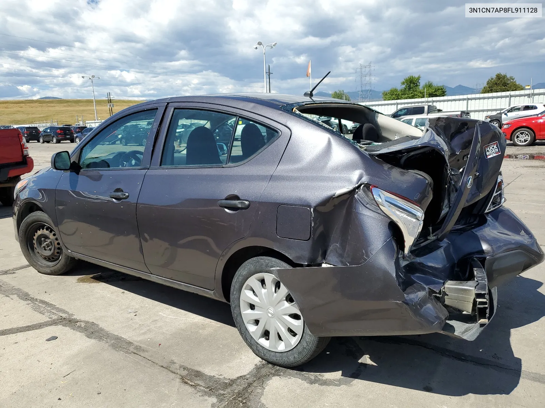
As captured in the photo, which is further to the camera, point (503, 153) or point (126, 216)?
point (126, 216)

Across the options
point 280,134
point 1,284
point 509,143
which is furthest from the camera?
point 509,143

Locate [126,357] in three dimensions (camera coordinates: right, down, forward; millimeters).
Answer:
(-995, 1051, 2955)

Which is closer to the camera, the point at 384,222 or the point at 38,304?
the point at 384,222

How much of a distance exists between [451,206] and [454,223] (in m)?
0.10

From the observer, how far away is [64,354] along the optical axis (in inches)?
119

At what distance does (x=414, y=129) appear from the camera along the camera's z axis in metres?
3.88

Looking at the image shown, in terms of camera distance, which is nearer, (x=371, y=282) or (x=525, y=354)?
(x=371, y=282)

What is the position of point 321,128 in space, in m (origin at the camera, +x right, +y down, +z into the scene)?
(0.30, -0.46, 2.60)

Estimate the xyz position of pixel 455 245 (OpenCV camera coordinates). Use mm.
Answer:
(1147, 264, 2715)

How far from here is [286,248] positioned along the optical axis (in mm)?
2496

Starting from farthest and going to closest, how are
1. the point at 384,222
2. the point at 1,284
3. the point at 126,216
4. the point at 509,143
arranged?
1. the point at 509,143
2. the point at 1,284
3. the point at 126,216
4. the point at 384,222

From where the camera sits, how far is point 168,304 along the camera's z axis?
3.84m

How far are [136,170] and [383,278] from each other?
2.13 m

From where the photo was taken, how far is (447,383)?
2582mm

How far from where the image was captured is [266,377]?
269 cm

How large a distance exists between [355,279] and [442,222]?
2.39 feet

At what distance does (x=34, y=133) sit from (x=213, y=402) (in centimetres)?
4405

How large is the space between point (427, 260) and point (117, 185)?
2410 millimetres

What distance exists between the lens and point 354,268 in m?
2.31

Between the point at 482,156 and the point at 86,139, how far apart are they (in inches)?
130

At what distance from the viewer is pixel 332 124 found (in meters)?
3.45

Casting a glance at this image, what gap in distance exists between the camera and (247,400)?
247 centimetres
